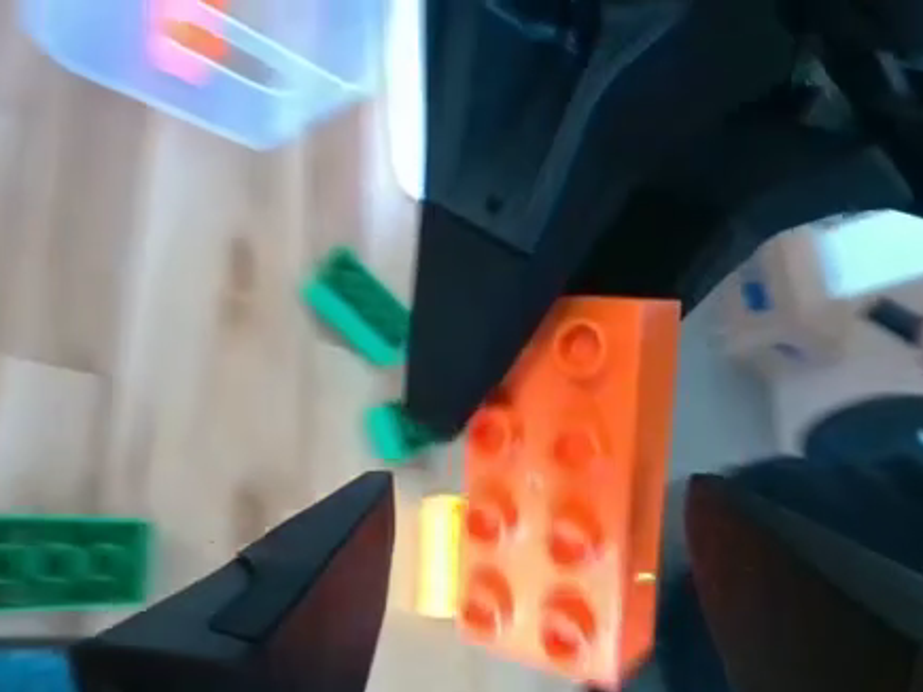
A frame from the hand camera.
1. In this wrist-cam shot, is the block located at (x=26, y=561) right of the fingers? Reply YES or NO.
NO
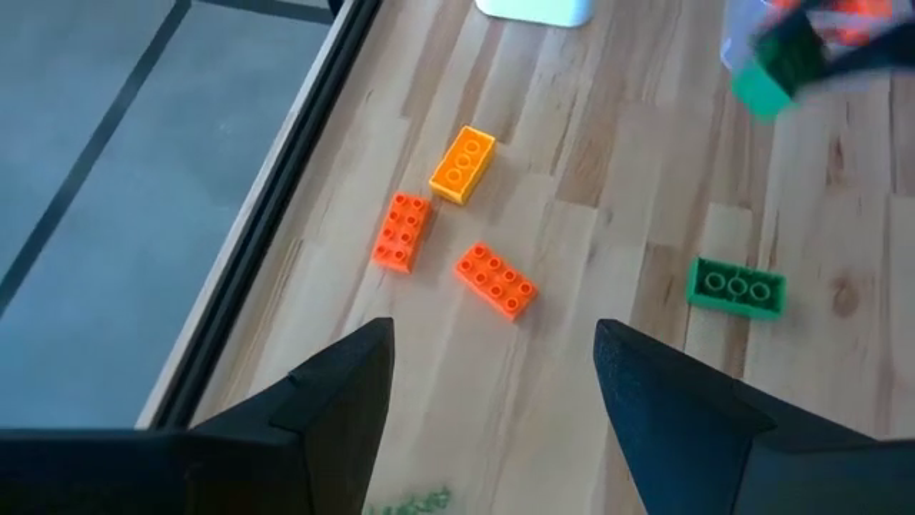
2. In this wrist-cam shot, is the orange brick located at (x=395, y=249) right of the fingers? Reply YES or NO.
NO
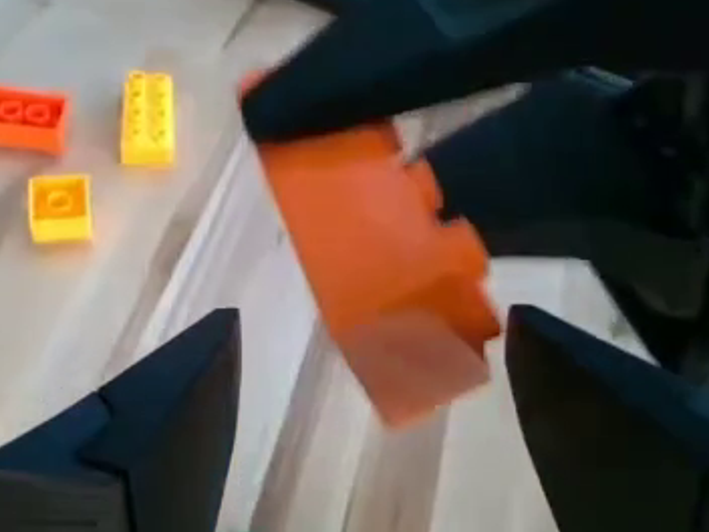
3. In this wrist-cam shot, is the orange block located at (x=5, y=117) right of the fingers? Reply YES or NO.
NO
